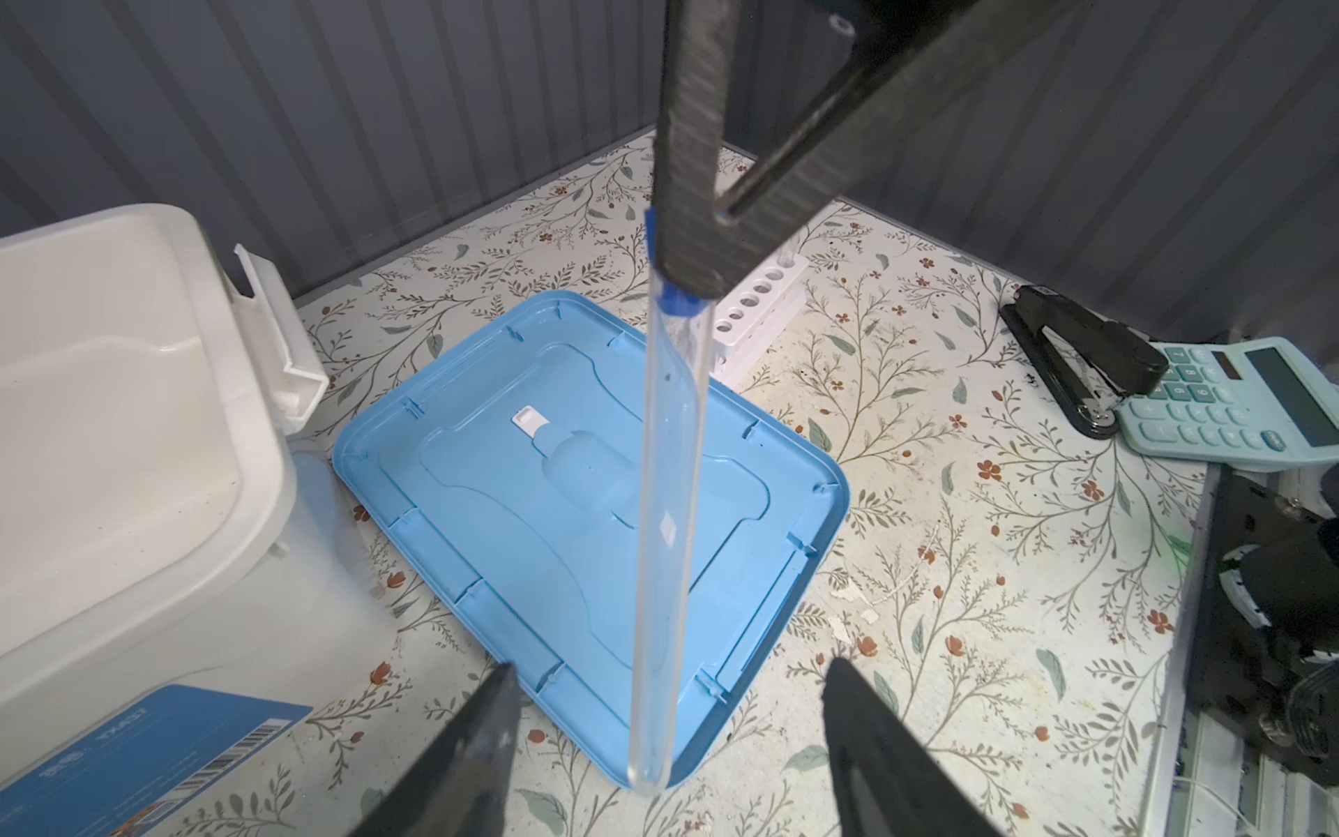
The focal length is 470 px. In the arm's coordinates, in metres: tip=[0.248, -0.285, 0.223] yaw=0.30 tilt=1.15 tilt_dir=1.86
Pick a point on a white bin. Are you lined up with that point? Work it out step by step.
White bin: at (137, 469)
Where the gripper would land if lowered straight down: (661, 776)
Error right in the picture ≈ -0.338 m
Error up in the picture ≈ 0.150 m
Picture right, in the arm's axes = (cos(yaw), sin(yaw)) = (cos(0.30), sin(0.30)) = (0.955, 0.296)
Picture up, in the arm's axes = (-sin(yaw), cos(yaw)) = (-0.296, 0.955)
Move = error right × picture right + error up × picture up = -0.338 × (0.955, 0.296) + 0.150 × (-0.296, 0.955) = (-0.367, 0.043) m
Target = tip + move = (0.248, -0.285) + (-0.367, 0.043) = (-0.119, -0.242) m
Length of the move = √((-0.367)² + 0.043²) = 0.370 m
Lined up (within 0.02 m)? 0.370 ≥ 0.02, so no
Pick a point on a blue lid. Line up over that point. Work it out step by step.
Blue lid: at (509, 513)
Where the gripper would land if lowered straight down: (661, 776)
Error right in the picture ≈ -0.108 m
Error up in the picture ≈ 0.143 m
Picture right, in the arm's axes = (cos(yaw), sin(yaw)) = (cos(0.30), sin(0.30)) = (0.955, 0.296)
Picture up, in the arm's axes = (-sin(yaw), cos(yaw)) = (-0.296, 0.955)
Move = error right × picture right + error up × picture up = -0.108 × (0.955, 0.296) + 0.143 × (-0.296, 0.955) = (-0.145, 0.105) m
Target = tip + move = (0.248, -0.285) + (-0.145, 0.105) = (0.103, -0.180) m
Length of the move = √((-0.145)² + 0.105²) = 0.179 m
Lined up before the move (within 0.02 m)? 0.179 ≥ 0.02, so no
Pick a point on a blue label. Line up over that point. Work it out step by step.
Blue label: at (132, 771)
Where the gripper would land if lowered straight down: (661, 776)
Error right in the picture ≈ -0.213 m
Error up in the picture ≈ -0.001 m
Picture right, in the arm's axes = (cos(yaw), sin(yaw)) = (cos(0.30), sin(0.30)) = (0.955, 0.296)
Picture up, in the arm's axes = (-sin(yaw), cos(yaw)) = (-0.296, 0.955)
Move = error right × picture right + error up × picture up = -0.213 × (0.955, 0.296) + (-0.001) × (-0.296, 0.955) = (-0.203, -0.064) m
Target = tip + move = (0.248, -0.285) + (-0.203, -0.064) = (0.045, -0.349) m
Length of the move = √((-0.203)² + (-0.064)²) = 0.213 m
Lined up before the move (within 0.02 m)? 0.213 ≥ 0.02, so no
